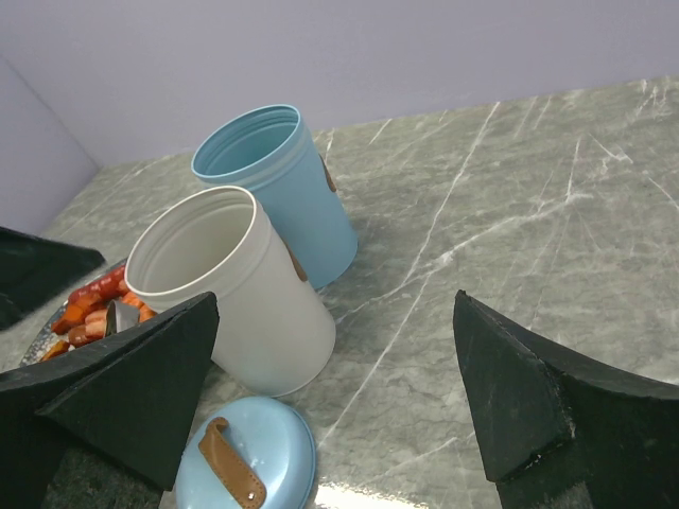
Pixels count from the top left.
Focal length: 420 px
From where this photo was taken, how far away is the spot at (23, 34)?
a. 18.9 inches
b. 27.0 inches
b
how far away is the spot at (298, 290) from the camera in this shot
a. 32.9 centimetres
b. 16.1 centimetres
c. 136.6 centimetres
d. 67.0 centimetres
a
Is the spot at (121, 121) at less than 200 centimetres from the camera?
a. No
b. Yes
b
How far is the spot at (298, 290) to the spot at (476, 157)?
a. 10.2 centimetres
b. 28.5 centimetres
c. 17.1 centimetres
b
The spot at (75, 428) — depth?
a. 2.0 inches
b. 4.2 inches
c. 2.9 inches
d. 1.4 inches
c
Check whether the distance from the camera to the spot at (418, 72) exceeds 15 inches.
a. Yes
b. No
a
